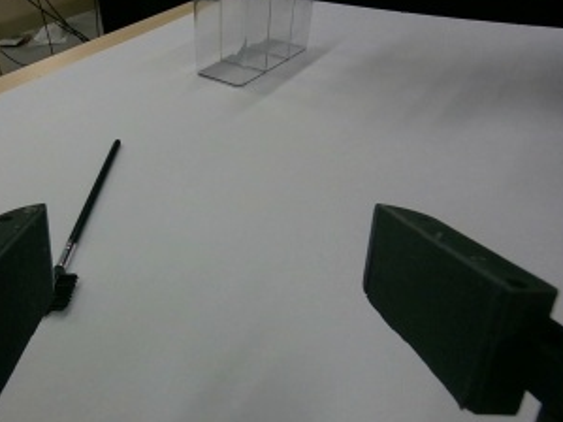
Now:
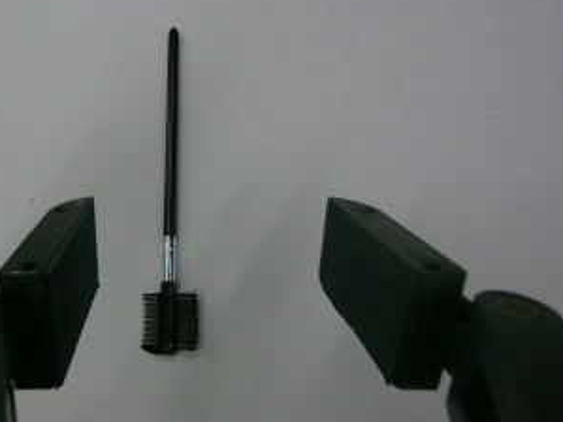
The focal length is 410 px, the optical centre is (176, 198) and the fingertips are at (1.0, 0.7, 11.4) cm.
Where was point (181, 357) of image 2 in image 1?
[50, 318]
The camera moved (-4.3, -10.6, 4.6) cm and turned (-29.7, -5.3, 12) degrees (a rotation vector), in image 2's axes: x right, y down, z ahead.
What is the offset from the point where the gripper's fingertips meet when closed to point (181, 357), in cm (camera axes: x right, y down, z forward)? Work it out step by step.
Match in image 1: (50, 318)
Lens distortion: small
With the camera's turn undone = (50, 318) rotated by (29.7, 5.3, -12) degrees = (98, 120)
Parallax in y = 120 - 357 = -237 px
Pixels from centre = 120 - 198 = -78 px
Depth = (focal length * move down - pixels from centre * move ahead) / parallax = (410 * (-10.6) - (-78) * 4.6) / (-237) = (-4346 - (-358.8)) / (-237) = -3987.2 / (-237) = 16.8 cm
Right of the camera = (x - centre x) * depth / focal length = (181 - 176) * 16.8 / 410 = 0.2 cm
Down from the camera = (y - centre y) * depth / focal length = (357 - 198) * 16.8 / 410 = 6.5 cm
Offset = (right, down, depth) - fingertips = (0.2, 6.5, 16.8) - (1.0, 0.7, 11.4) = (-0.8, 5.8, 5.4) cm
Between the fingers? no
